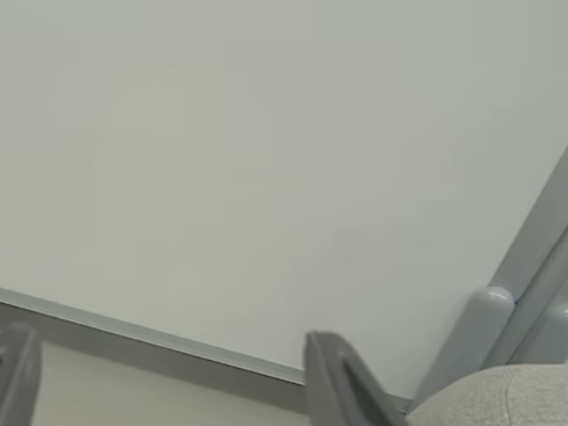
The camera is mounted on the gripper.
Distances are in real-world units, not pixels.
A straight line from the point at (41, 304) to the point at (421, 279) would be 42.1 cm long.
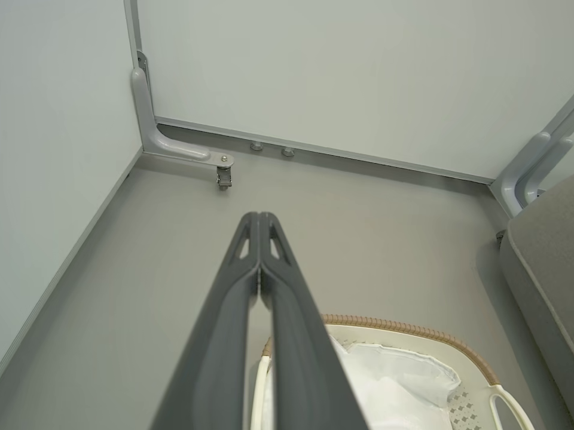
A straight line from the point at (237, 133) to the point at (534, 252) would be 72.6 cm long.
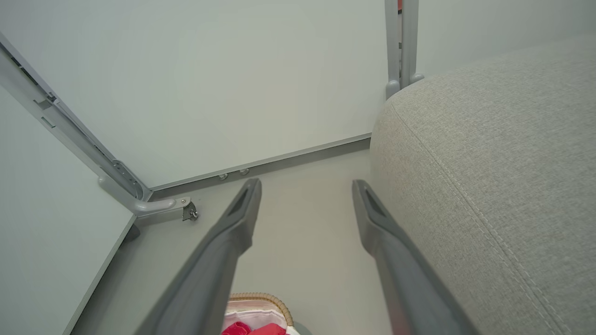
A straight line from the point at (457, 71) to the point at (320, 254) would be 49.3 cm long.
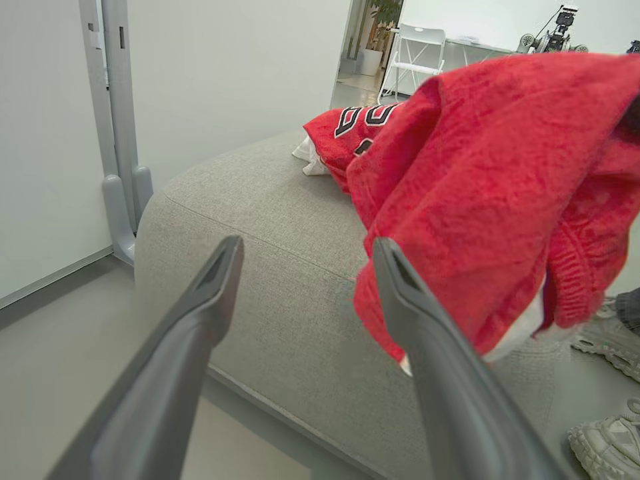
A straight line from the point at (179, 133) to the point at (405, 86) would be 308.9 cm long.
